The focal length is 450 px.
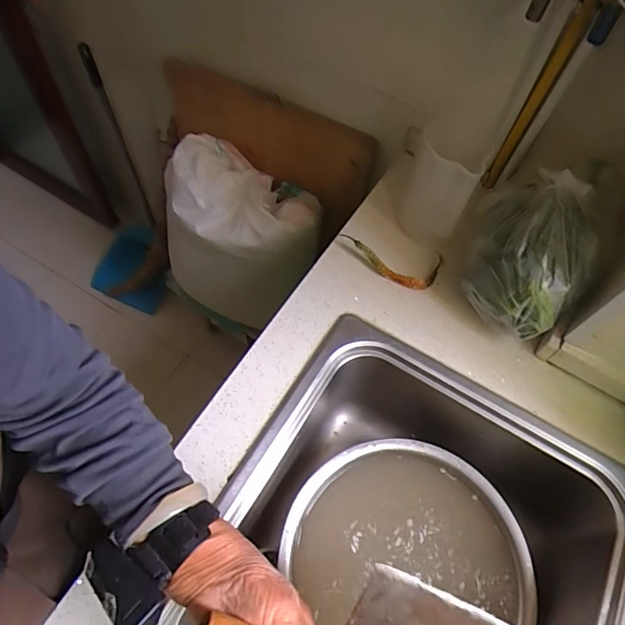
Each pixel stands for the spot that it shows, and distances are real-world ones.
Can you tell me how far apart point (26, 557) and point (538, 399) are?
60.8 centimetres

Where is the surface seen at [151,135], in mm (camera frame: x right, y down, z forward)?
(-400, -439, 1124)

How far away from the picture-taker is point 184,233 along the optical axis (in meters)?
0.931

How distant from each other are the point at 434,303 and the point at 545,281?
16.4 cm

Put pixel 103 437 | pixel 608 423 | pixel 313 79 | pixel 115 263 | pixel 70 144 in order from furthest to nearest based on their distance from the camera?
pixel 115 263 → pixel 70 144 → pixel 313 79 → pixel 608 423 → pixel 103 437

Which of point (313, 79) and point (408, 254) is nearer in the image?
point (408, 254)

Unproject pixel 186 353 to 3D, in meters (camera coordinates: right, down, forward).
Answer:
(-0.389, 0.126, 1.399)

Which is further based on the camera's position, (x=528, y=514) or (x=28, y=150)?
(x=28, y=150)

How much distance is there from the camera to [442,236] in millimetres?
669

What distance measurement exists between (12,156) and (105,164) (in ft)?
1.149

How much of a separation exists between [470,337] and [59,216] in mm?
1416

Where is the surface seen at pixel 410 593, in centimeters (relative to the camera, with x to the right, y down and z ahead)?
(7.8, 22.5, 36.3)

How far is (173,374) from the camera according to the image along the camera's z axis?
54.98 inches

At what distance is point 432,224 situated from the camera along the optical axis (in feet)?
2.209

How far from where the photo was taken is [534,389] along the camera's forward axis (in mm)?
617

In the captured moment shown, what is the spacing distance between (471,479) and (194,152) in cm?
74.2

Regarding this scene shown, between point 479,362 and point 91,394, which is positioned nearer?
point 91,394

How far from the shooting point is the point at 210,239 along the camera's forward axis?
89.3 centimetres

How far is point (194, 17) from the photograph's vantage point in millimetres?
811

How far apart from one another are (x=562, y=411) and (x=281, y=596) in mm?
454

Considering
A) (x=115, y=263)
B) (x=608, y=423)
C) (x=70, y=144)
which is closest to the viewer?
(x=608, y=423)

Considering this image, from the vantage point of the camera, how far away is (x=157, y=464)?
14.59 inches

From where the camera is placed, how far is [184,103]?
3.167 ft
